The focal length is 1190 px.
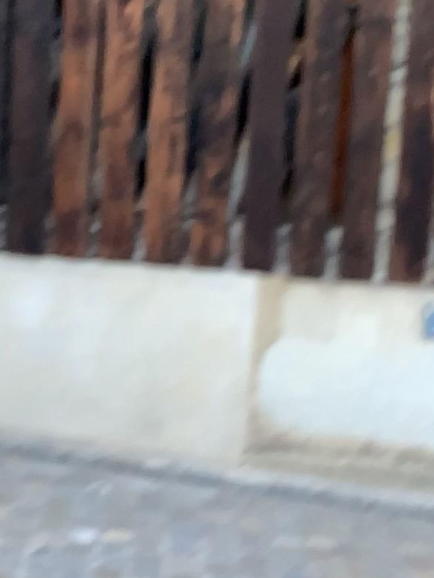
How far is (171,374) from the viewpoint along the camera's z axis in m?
4.32

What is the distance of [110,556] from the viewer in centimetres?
351

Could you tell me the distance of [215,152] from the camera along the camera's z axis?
419 centimetres

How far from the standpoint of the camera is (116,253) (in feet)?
14.0

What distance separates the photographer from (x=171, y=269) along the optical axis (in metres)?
4.27

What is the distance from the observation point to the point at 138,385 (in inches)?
171

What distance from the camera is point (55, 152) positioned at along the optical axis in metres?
4.23
